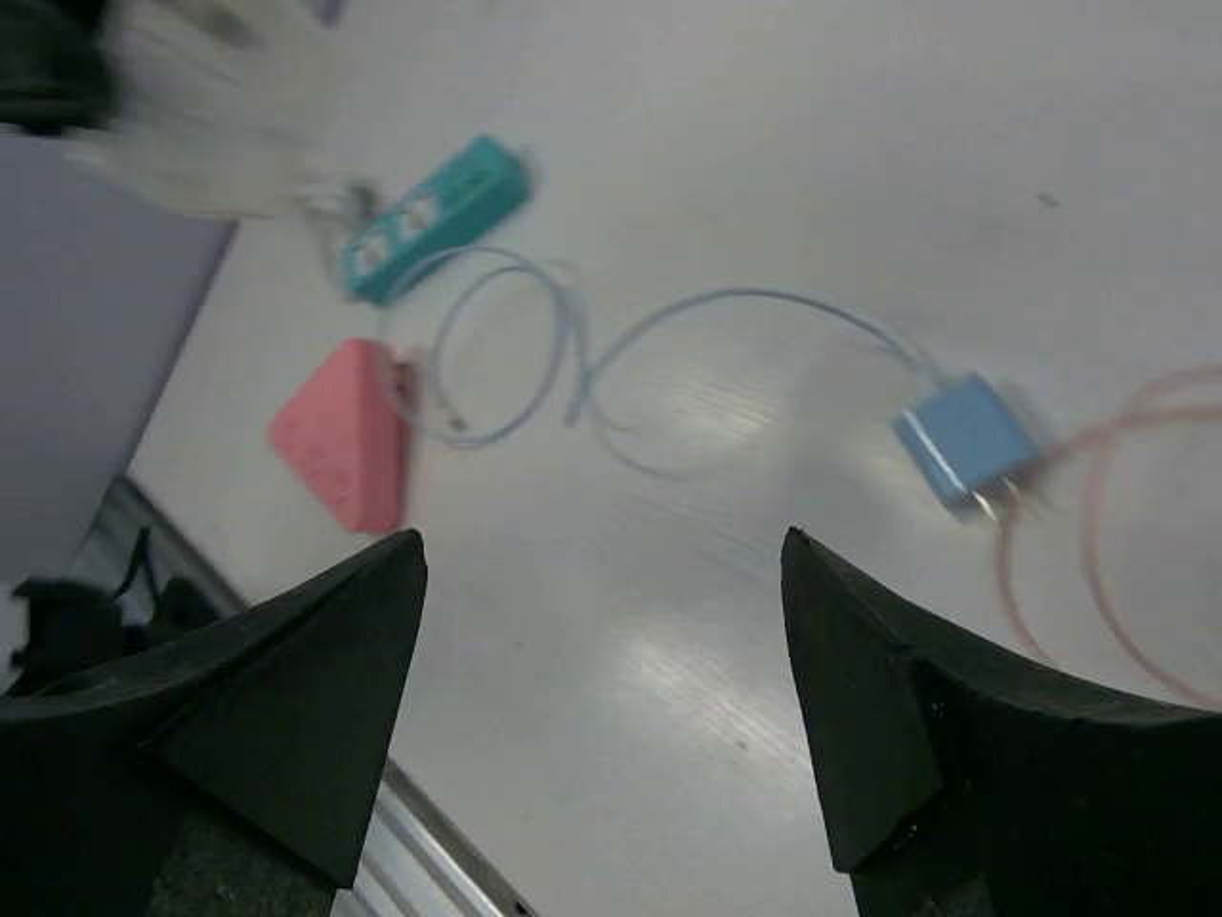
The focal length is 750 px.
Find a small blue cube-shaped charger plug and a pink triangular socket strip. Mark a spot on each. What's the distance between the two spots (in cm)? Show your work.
Small blue cube-shaped charger plug: pixel (965, 438), depth ≈ 29.9 cm
Pink triangular socket strip: pixel (340, 434), depth ≈ 51.1 cm
Offset in the image plane ≈ 33.0 cm
Depth offset = 51.1 - 29.9 = 21.2 cm
Straight-line distance = √(offset in the image plane² + depth offset²) = √(33.0² + 21.2²) = 39.2 cm
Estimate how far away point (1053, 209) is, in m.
0.324
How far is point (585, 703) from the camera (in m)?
0.401
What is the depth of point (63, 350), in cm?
70.0
